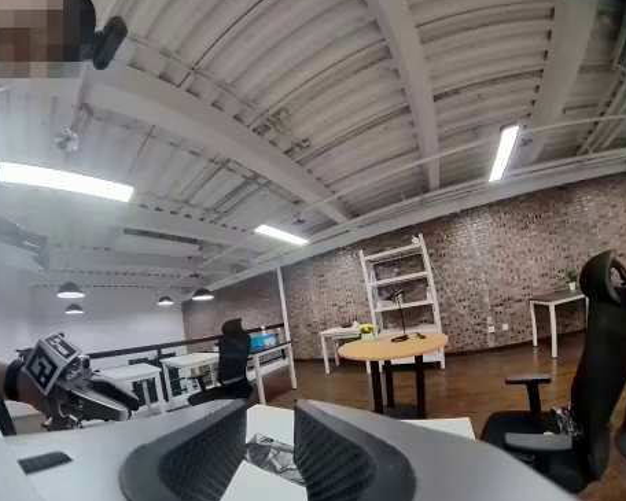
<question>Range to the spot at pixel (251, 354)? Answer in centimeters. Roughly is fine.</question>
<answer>225</answer>
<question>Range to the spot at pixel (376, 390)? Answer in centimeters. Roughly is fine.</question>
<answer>153</answer>
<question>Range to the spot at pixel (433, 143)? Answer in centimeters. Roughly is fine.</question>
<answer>229</answer>
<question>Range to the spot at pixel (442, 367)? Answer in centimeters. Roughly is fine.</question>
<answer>256</answer>
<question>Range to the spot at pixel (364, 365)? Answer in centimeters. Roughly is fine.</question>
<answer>339</answer>
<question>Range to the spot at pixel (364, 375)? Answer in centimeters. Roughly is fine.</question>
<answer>293</answer>
